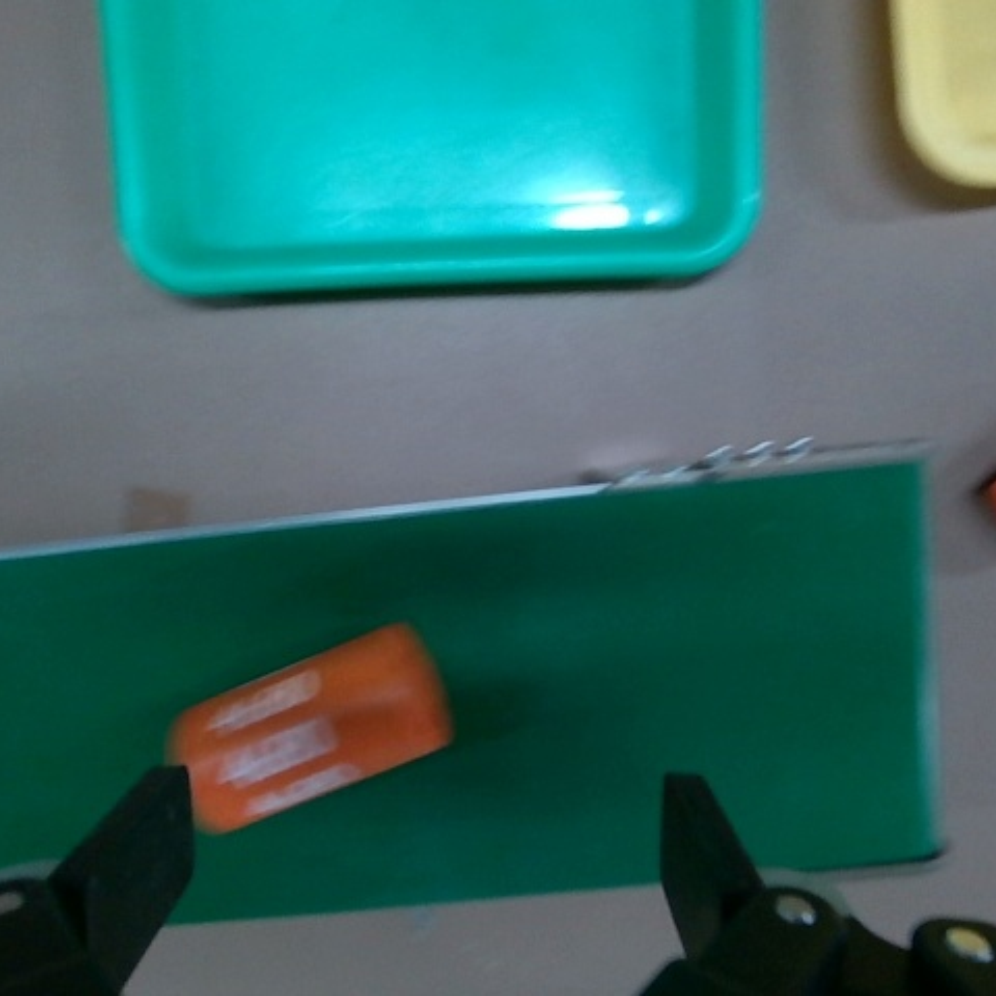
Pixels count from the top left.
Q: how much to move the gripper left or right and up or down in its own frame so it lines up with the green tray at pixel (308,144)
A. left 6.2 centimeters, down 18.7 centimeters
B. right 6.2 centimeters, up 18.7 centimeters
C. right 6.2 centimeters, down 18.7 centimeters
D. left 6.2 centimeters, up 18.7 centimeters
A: D
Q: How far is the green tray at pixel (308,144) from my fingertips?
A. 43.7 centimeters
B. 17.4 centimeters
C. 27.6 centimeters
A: C
